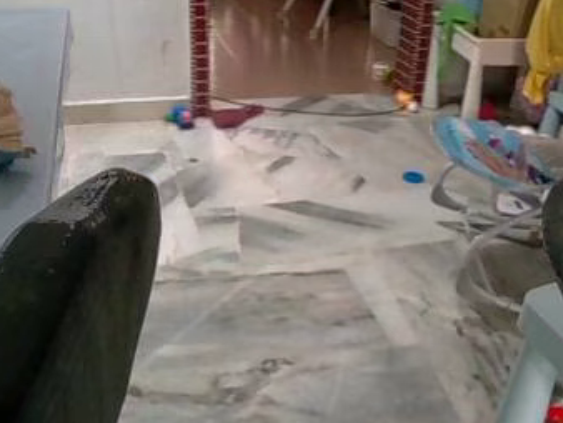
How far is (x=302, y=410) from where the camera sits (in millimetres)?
1277

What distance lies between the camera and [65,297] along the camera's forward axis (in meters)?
0.068

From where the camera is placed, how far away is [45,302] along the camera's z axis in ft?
0.217

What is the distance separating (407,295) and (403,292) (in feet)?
0.037

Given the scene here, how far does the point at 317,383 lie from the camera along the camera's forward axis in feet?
4.382

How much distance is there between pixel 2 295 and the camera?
65 mm

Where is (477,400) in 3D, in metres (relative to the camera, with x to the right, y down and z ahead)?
(0.372, 0.355, 1.311)

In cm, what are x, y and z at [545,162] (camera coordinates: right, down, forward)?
(66.8, -12.5, 169.1)

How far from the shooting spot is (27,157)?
18.51 inches

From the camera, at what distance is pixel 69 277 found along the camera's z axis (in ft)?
0.229

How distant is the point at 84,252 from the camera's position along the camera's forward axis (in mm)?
74

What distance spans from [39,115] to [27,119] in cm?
1.0

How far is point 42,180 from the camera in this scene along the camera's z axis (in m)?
0.476

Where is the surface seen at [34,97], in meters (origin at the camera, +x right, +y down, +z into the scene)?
(-0.225, -0.105, 0.618)
